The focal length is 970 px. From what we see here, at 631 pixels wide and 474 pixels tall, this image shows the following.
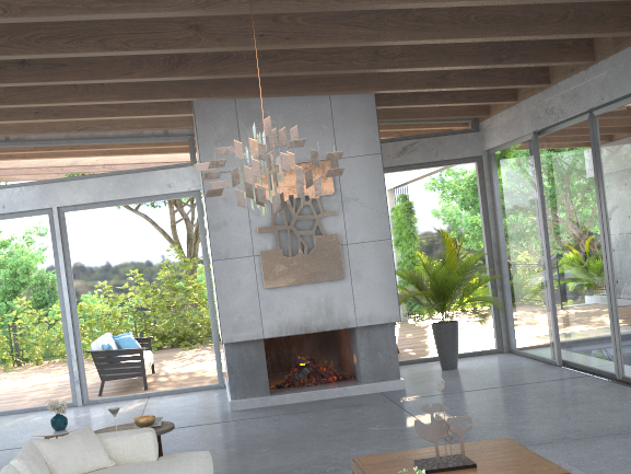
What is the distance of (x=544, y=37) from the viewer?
8.37 m

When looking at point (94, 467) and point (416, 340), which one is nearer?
point (94, 467)

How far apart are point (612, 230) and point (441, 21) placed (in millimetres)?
3104

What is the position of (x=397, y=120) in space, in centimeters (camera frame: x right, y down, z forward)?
(109, -154, 1330)

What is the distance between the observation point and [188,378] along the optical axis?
12.9 metres

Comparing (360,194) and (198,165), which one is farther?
(360,194)

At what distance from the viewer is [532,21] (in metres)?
8.28

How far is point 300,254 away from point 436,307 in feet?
6.62

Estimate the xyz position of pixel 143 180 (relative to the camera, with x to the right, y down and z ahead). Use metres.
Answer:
(-2.29, -0.76, 12.86)

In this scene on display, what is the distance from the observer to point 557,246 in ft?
37.7

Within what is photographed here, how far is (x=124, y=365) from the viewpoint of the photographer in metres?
12.8

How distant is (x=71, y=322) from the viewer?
1270 cm

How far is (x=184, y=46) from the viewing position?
7945 millimetres

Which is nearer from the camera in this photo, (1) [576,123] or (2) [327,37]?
(2) [327,37]

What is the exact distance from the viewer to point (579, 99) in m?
10.1

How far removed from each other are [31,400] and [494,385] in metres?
6.13

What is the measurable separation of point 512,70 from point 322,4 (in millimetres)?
4308

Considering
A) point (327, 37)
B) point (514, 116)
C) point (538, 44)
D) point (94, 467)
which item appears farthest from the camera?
point (514, 116)

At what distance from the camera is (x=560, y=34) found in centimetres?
831

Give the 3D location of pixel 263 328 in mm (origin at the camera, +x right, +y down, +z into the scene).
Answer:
(-593, 1038, 10912)

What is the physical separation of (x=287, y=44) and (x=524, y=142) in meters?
4.79

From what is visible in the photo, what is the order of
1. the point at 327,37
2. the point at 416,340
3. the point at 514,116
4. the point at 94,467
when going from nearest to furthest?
1. the point at 94,467
2. the point at 327,37
3. the point at 514,116
4. the point at 416,340

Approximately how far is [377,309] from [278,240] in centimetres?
138
